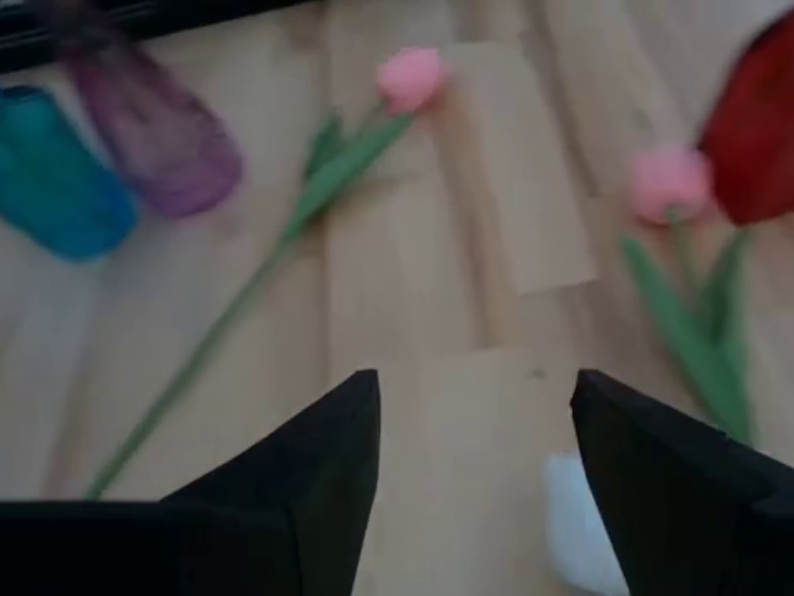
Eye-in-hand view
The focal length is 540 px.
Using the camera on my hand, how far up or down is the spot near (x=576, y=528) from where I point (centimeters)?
9.4 down
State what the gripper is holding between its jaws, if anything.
The gripper isn't holding anything between its jaws.
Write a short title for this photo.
Tulips and Coloured Vases
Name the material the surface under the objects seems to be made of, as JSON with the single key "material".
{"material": "wood"}
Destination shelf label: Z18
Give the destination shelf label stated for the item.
The destination shelf label is Z18.
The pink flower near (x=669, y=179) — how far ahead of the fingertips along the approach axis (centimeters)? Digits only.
15.5
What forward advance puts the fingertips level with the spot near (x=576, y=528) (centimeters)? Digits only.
6.1
